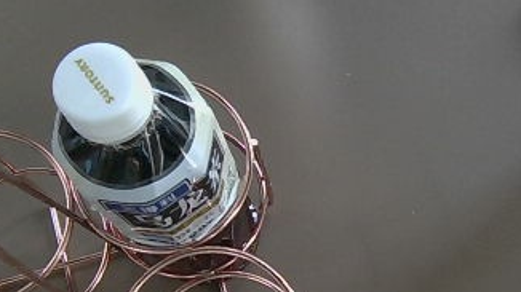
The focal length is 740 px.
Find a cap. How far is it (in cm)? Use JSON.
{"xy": [101, 85], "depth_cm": 24.7}
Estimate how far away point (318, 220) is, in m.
0.459
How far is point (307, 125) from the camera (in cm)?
47.3
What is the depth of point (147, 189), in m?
0.280
